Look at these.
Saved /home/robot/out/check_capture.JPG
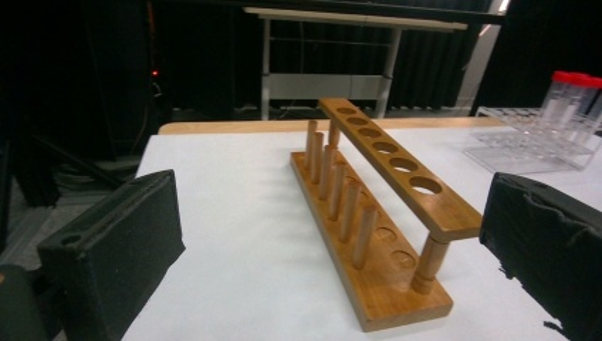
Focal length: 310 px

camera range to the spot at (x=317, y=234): 29 cm
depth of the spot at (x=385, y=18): 122 cm
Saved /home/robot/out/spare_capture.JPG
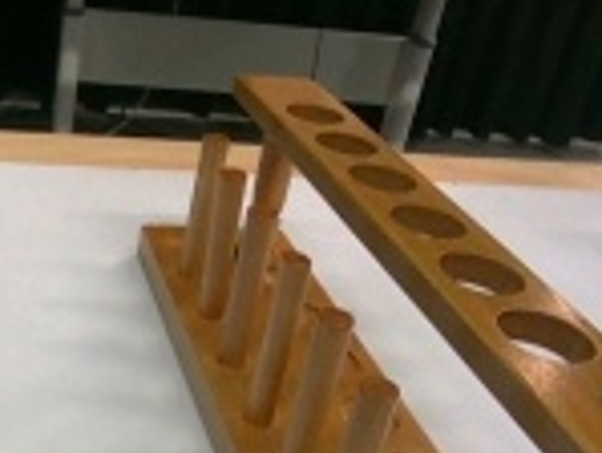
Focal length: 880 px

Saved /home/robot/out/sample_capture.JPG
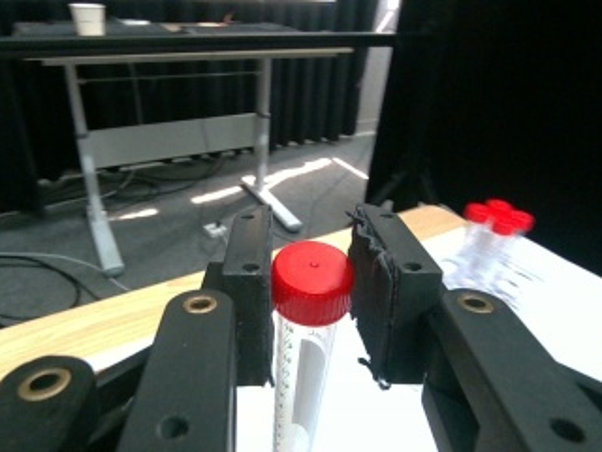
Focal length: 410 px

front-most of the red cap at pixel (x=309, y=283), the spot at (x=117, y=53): The red cap at pixel (x=309, y=283)
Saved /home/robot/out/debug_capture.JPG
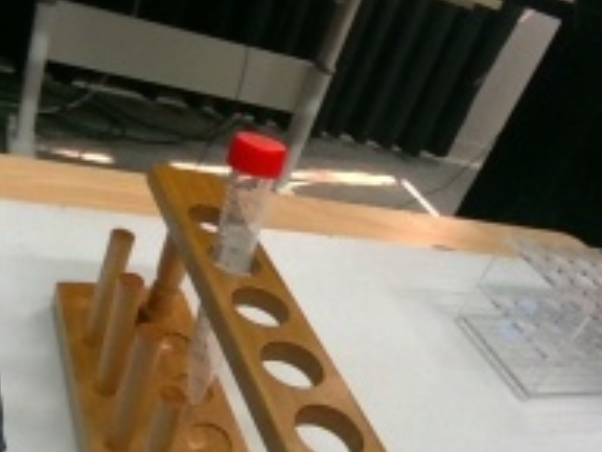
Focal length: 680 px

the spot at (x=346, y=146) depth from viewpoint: 267 cm
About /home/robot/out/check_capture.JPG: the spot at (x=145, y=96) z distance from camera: 135 cm
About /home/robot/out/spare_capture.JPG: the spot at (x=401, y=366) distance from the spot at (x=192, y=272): 9 cm
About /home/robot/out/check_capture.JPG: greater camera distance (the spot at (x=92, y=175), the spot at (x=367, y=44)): The spot at (x=367, y=44)
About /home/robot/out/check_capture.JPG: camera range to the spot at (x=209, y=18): 155 cm
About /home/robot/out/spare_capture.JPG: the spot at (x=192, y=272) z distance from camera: 35 cm
